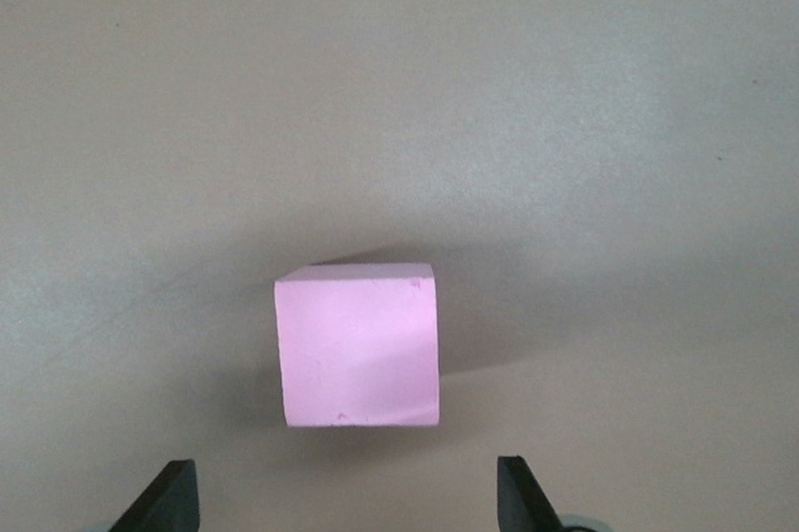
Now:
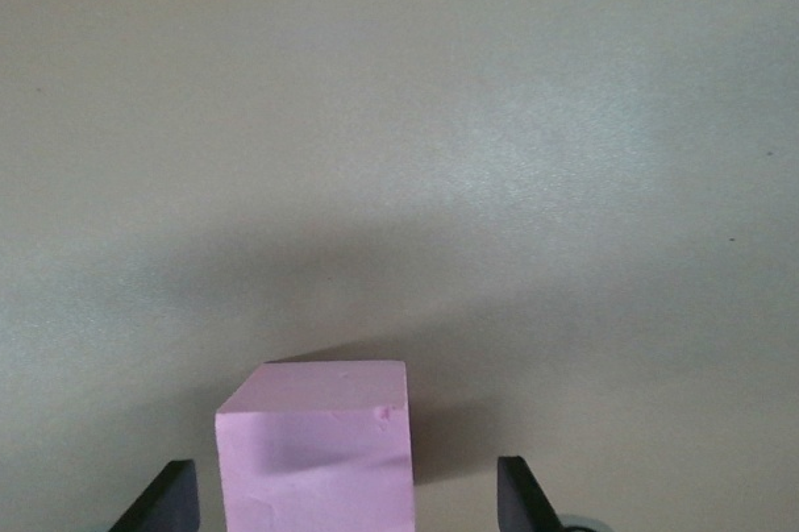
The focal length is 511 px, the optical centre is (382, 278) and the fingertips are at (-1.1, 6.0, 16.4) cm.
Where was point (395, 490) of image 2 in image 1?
[423, 349]
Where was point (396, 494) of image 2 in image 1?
[424, 352]
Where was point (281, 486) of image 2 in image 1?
[327, 344]
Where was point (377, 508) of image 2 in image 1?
[407, 365]
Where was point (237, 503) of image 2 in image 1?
[291, 359]
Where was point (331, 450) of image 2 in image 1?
[371, 315]
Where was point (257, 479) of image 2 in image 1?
[308, 338]
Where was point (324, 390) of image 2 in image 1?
[363, 274]
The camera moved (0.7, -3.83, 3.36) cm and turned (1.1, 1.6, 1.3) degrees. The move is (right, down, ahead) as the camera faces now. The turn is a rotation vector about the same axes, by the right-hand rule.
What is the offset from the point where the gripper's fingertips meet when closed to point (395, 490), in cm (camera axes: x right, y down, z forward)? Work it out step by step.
Same point in image 1: (423, 349)
Lens distortion: small
Without the rotation = (423, 349) rotated by (-1.1, -1.6, -1.3) degrees = (410, 358)
Parallax in y = 358 - 490 = -132 px
Pixels from centre = 358 - 278 = 80 px
Depth = (focal length * move down - pixels from centre * move ahead) / parallax = (511 * (-3.83) - 80 * 3.36) / (-132) = (-1957.13 - 268.8) / (-132) = -2225.93 / (-132) = 16.9 cm
Right of the camera = (x - centre x) * depth / focal length = (395 - 382) * 16.9 / 511 = 0.4 cm
Down from the camera = (y - centre y) * depth / focal length = (490 - 278) * 16.9 / 511 = 7.0 cm
From the fingertips = (right, down, depth) - fingertips = (0.4, 7.0, 16.9) - (-1.1, 6.0, 16.4) = (1.5, 1.0, 0.5) cm
If I closed now, would that point be between the fingertips? maybe
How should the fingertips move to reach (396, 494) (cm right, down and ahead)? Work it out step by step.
Same point in image 1: (424, 352)
Lens distortion: small
Without the rotation = (424, 352) rotated by (-1.1, -1.6, -1.3) degrees = (412, 361)
Parallax in y = 361 - 494 = -133 px
Pixels from centre = 361 - 278 = 83 px
Depth = (focal length * move down - pixels from centre * move ahead) / parallax = (511 * (-3.83) - 83 * 3.36) / (-133) = (-1957.13 - 278.88) / (-133) = -2236.01 / (-133) = 16.8 cm
Right of the camera = (x - centre x) * depth / focal length = (396 - 382) * 16.8 / 511 = 0.5 cm
Down from the camera = (y - centre y) * depth / focal length = (494 - 278) * 16.8 / 511 = 7.1 cm
From the fingertips = (right, down, depth) - fingertips = (0.5, 7.1, 16.8) - (-1.1, 6.0, 16.4) = (1.6, 1.1, 0.4) cm
If I closed now, would that point be between the fingertips? maybe
